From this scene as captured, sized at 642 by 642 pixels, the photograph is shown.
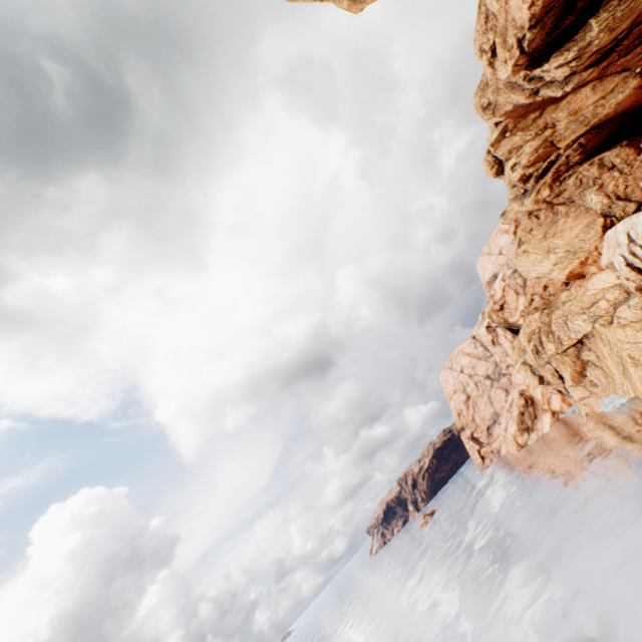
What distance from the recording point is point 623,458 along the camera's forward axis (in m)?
30.0

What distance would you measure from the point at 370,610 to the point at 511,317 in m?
73.7

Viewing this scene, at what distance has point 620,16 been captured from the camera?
20.6 meters

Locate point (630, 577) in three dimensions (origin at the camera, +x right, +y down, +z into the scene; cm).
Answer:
(1832, 1517, 1900)

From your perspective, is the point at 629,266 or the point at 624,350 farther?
the point at 624,350

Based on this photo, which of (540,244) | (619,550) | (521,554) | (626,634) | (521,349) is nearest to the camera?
(626,634)

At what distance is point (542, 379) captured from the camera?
56500 mm

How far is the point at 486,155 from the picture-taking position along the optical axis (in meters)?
44.3

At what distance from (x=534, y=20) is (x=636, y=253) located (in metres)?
28.7

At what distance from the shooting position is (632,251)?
120 ft

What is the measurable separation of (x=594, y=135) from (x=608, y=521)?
38.9m

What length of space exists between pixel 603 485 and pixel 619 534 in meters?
8.41

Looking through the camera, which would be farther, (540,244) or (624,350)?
(540,244)

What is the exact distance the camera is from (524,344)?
5812cm

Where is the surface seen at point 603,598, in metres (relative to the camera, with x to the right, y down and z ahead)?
(17.15, 16.85, 19.50)

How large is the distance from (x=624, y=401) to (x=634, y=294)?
1385 cm

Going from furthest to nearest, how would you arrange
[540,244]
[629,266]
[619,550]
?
[540,244] → [629,266] → [619,550]

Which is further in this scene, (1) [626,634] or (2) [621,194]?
(2) [621,194]

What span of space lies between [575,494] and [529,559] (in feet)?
26.9

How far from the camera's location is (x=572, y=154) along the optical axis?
1486 inches

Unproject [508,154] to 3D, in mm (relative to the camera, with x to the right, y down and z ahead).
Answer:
(24132, -21415, 41406)

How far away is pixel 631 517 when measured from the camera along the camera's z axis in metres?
22.9

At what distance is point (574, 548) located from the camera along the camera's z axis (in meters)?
25.8
